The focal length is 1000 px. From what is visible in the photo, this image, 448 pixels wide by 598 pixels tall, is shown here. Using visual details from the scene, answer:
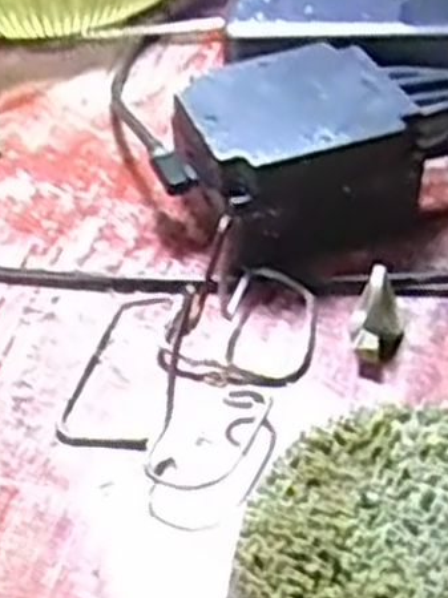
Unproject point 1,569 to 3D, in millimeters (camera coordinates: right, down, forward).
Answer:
(-67, 81, 290)

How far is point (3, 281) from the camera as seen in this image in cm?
40.2

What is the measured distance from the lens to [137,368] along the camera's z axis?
1.164 feet

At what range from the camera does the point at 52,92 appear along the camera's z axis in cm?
52.2

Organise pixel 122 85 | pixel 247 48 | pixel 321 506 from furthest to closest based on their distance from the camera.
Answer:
pixel 122 85 → pixel 247 48 → pixel 321 506

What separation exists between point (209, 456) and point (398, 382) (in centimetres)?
7.1

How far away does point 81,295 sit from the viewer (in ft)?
1.284

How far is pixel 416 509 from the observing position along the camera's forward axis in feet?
0.804

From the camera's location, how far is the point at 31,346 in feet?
1.217

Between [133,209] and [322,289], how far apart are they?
0.097 metres

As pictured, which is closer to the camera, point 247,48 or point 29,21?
point 247,48

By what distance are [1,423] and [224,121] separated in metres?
0.139

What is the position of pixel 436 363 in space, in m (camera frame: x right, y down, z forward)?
(0.073, 0.023, 0.352)

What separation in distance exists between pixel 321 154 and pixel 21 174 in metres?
0.156

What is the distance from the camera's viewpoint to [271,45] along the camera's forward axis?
439 millimetres

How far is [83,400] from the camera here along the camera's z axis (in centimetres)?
34.3

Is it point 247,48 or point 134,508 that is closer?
point 134,508

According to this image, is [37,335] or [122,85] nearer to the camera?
[37,335]

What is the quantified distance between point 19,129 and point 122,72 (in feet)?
0.207

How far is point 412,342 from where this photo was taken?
0.360m

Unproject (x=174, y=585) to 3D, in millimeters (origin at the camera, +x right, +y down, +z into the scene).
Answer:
(-14, 82, 280)

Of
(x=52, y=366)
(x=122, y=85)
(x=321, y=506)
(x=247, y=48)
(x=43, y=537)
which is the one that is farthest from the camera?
(x=122, y=85)

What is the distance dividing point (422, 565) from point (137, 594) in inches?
3.50
